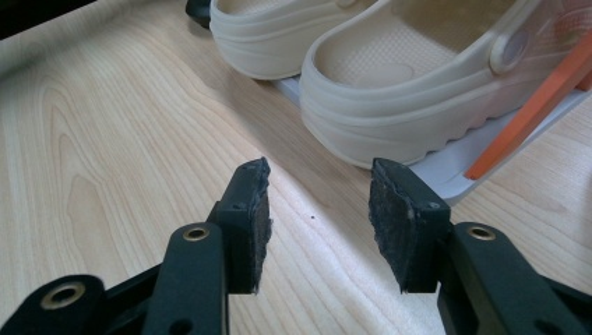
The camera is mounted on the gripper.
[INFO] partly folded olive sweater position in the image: not visible
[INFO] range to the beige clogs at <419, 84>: 14.3 cm
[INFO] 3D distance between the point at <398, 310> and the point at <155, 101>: 25.3 cm
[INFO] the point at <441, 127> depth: 16.2 cm
